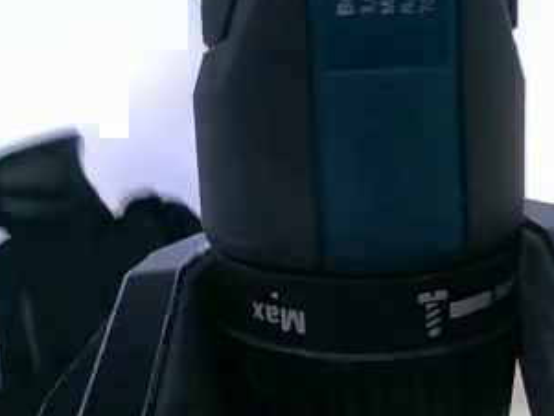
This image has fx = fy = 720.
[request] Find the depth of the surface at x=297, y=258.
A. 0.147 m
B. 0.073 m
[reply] B
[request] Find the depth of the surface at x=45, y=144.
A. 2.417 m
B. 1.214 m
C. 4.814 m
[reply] B
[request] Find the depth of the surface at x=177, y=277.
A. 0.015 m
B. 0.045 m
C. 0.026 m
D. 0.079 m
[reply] D
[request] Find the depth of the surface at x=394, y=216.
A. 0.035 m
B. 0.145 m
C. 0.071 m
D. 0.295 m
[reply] C
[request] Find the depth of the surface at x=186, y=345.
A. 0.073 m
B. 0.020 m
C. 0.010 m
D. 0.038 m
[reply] A
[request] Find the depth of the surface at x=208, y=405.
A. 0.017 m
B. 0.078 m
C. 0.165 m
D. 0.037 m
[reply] B
